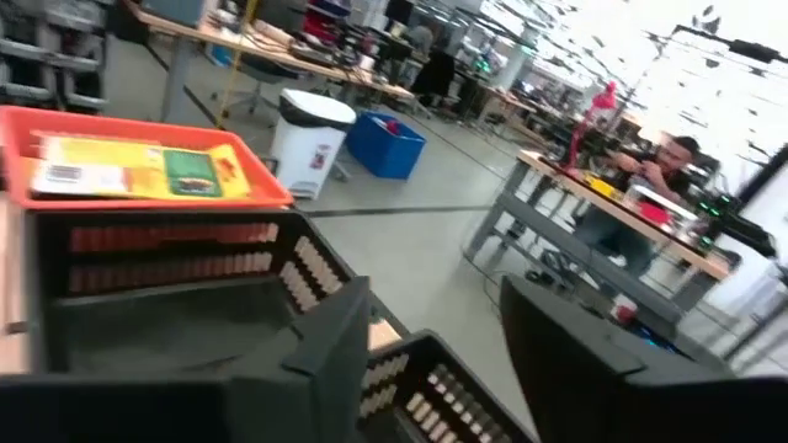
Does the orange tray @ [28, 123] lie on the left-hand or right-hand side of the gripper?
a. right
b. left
b.
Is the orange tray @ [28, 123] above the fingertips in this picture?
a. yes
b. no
a.
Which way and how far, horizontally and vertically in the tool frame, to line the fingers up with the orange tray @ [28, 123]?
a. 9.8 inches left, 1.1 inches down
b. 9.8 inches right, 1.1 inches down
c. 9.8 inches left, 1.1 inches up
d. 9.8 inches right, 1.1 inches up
c.
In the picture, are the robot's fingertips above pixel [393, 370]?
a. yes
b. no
a.
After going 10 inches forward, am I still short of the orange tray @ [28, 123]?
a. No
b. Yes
a.
